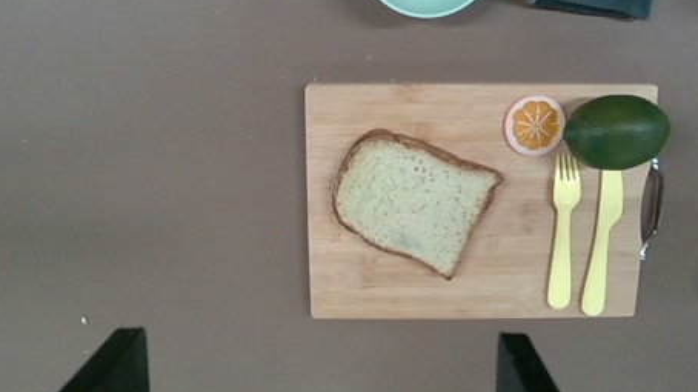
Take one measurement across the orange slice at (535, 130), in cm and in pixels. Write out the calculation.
Real size ≈ 5.5 cm
Edge pixels: (535, 96), (535, 154)
Size in the image = 154 - 96 = 58 px
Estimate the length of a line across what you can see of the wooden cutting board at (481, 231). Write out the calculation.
Real size ≈ 23.6 cm
Edge pixels: (481, 85), (481, 317)
Size in the image = 317 - 85 = 232 px
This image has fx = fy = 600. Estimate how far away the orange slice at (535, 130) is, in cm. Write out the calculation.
Distance = focal length × real size / size in the image = 600 × 5.5 / 58 = 56.9 cm
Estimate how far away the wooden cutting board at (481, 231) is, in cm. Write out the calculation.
Distance = focal length × real size / size in the image = 600 × 23.6 / 232 = 61.0 cm
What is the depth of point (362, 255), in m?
0.590
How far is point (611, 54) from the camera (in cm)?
55.7
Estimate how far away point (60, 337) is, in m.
0.624
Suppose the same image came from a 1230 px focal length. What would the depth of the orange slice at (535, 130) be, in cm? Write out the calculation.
Distance = focal length × real size / size in the image = 1230 × 5.5 / 58 = 116.6 cm
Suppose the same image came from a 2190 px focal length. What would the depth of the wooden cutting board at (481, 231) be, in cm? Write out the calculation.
Distance = focal length × real size / size in the image = 2190 × 23.6 / 232 = 222.8 cm
